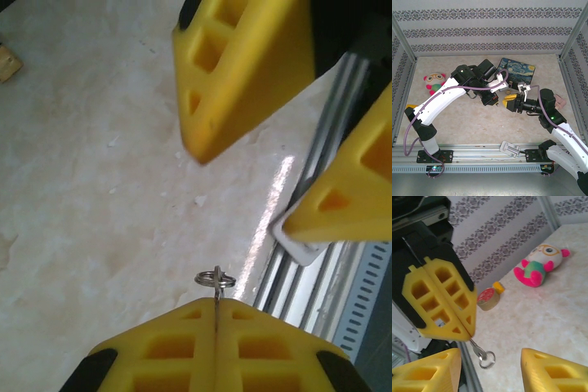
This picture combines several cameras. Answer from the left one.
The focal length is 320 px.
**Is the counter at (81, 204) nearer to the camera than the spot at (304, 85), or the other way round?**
The spot at (304, 85), by the look of it.

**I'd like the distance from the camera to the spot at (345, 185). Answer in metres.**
I'd estimate 0.067 metres.

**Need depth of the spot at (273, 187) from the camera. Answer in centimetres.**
38.1 centimetres.

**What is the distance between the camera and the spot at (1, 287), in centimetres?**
33.6 centimetres or so.

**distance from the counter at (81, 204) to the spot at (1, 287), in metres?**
About 0.114 metres, straight-line.

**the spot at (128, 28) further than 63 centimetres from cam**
no

